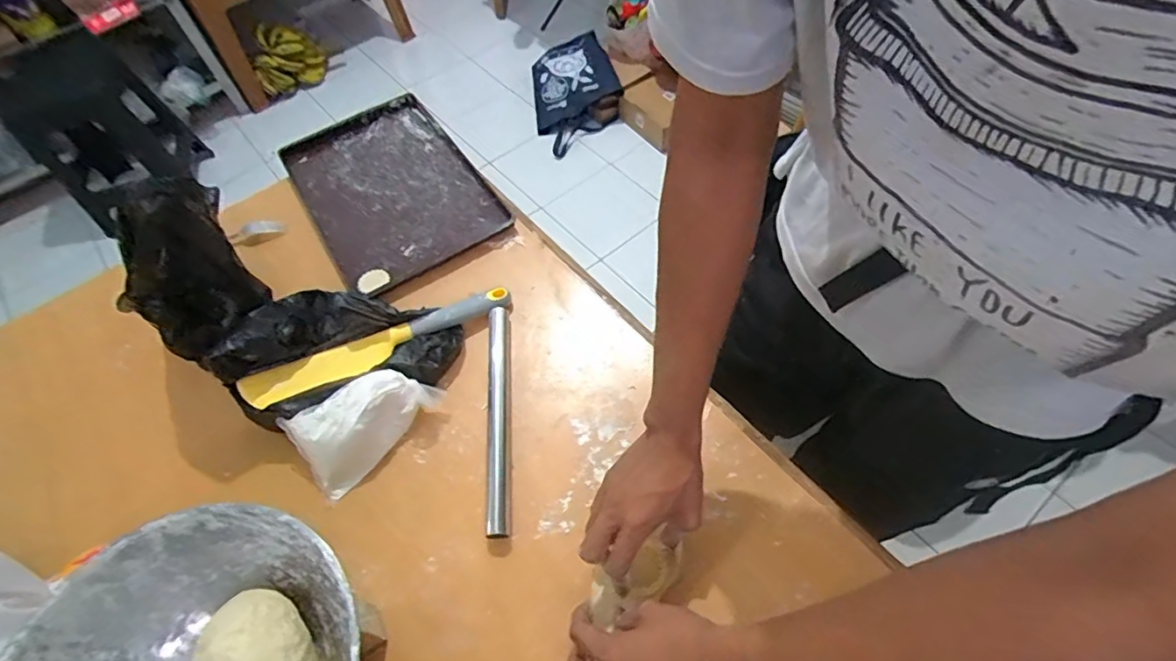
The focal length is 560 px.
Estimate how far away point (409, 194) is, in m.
0.852
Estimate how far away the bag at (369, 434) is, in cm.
62.5
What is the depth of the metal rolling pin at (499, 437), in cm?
64.3
